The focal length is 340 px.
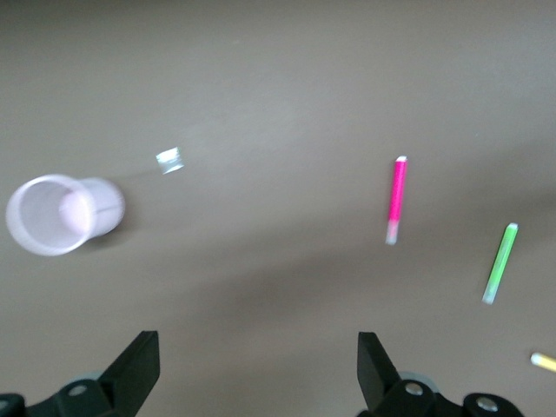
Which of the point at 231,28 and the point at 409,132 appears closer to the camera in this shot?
the point at 231,28

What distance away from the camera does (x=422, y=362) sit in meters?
0.548

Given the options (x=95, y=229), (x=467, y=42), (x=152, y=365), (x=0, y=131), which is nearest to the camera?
(x=152, y=365)

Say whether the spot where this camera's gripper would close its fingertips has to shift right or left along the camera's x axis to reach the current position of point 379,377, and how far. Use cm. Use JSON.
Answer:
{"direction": "right", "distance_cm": 4.4}

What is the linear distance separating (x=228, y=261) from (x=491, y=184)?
1.397 feet

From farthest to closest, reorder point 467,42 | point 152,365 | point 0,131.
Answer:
point 467,42 → point 0,131 → point 152,365

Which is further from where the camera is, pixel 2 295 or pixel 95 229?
pixel 2 295

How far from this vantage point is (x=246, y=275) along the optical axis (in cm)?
50.6

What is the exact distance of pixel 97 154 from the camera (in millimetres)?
469

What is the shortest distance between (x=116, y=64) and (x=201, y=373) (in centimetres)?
46.7

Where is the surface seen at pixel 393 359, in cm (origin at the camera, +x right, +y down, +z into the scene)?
(18.4, 23.8, 54.2)

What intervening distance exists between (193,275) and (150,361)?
0.366 metres

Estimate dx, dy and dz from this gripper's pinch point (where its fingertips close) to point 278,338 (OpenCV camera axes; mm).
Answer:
(7, 133, 357)

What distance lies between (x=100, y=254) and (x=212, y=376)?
9.88 inches

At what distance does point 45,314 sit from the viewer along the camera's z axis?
19.16 inches

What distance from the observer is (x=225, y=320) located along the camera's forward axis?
511mm

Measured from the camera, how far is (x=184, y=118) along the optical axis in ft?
1.553

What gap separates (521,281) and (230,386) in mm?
500

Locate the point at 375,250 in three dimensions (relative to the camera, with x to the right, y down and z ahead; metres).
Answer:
(0.147, 0.059, 0.520)

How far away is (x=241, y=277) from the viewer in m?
0.506

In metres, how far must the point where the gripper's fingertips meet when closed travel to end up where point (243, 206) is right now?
0.341

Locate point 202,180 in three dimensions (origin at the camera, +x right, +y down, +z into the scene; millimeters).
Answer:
(-112, -46, 485)

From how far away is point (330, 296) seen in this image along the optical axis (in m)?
0.521

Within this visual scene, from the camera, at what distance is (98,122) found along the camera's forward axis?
464 millimetres

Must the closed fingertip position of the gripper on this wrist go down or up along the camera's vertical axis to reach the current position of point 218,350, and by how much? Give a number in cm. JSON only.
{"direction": "down", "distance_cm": 15.0}

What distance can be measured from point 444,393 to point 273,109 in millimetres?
537

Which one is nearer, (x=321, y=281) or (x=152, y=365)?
(x=152, y=365)
